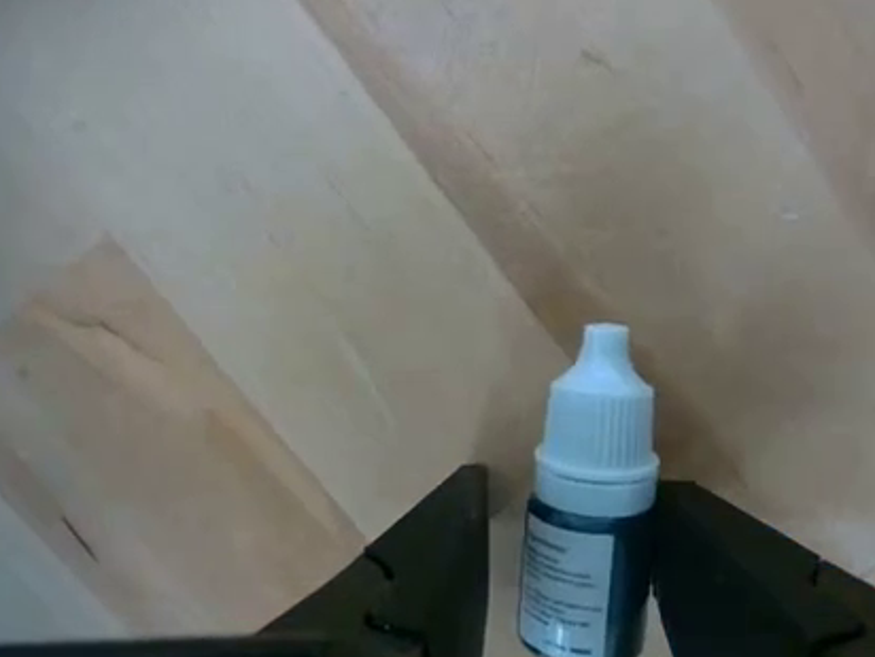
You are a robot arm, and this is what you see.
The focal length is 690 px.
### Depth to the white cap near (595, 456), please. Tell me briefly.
Roughly 93mm from the viewpoint.

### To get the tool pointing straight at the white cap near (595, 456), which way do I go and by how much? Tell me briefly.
Shift it 1mm to the right and 14mm up.

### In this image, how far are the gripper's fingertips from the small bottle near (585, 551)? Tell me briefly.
The gap is 16mm.

